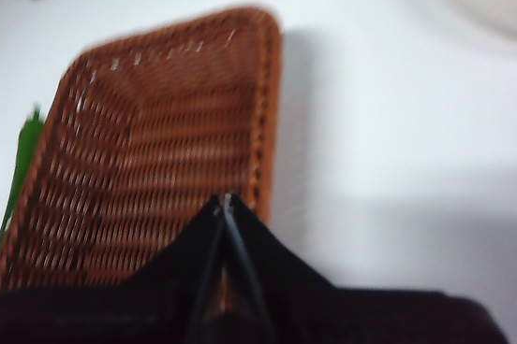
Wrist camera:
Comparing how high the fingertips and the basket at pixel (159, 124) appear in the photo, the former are lower.
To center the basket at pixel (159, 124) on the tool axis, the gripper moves 0.054 metres to the left and 0.053 metres down.
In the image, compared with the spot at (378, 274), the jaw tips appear higher.
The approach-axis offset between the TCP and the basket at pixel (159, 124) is 0.217 metres.
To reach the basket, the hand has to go left.
